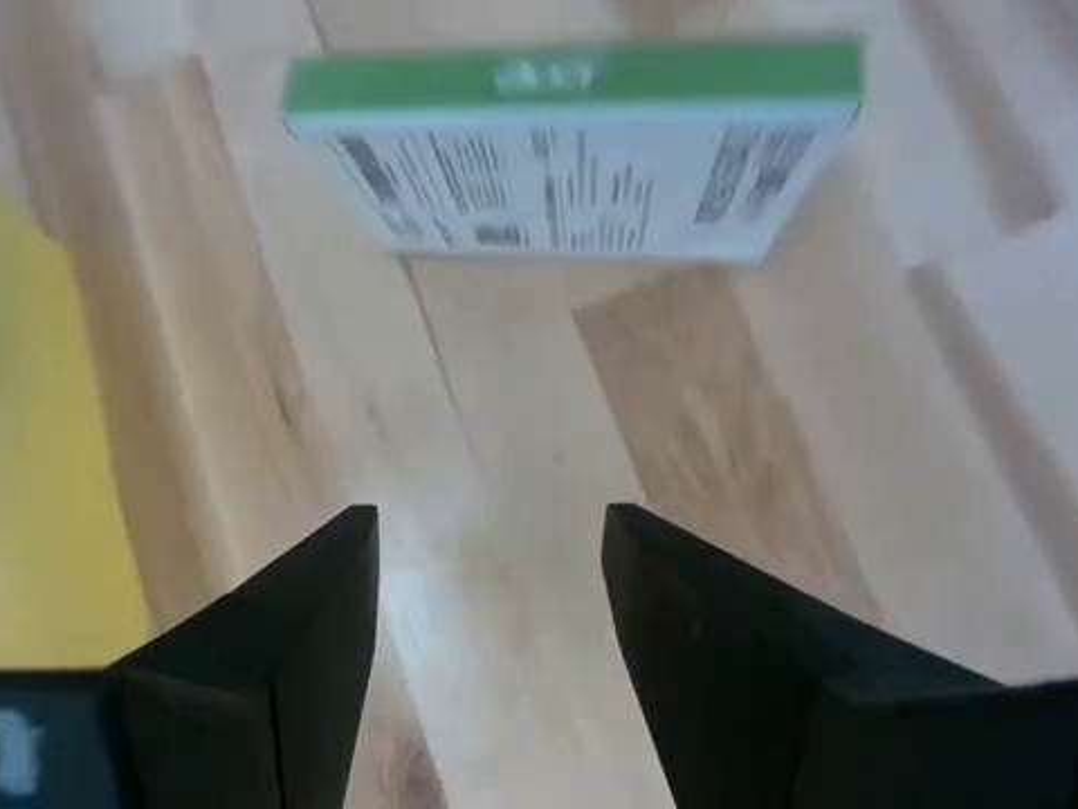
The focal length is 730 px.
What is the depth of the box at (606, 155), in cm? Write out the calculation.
True size ~ 11.1 cm
Edge pixels: (330, 166), (840, 147)
Apparent size = sqrt((840 - 330)**2 + (166 - 147)**2) = 510 px
Distance = focal length * true size / apparent size = 730 * 11.1 / 510 = 15.9 cm
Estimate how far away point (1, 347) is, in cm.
25.4
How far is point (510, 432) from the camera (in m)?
0.224
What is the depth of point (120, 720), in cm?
3.5
